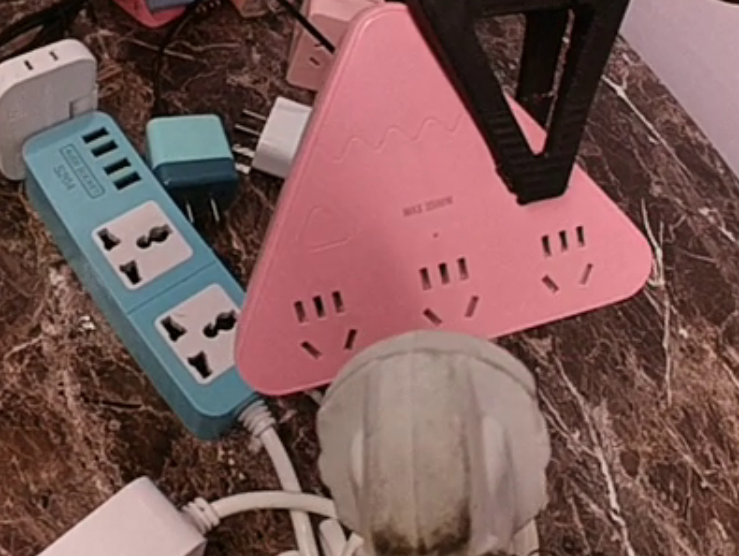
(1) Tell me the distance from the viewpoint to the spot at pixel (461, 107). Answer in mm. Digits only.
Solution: 187
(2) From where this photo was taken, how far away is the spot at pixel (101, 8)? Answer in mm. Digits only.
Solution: 363
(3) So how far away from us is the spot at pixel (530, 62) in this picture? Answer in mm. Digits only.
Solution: 215
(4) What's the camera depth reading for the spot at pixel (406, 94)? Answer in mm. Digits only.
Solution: 184
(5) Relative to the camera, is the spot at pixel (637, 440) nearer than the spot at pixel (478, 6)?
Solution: No
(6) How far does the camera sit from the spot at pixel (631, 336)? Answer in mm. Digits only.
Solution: 379
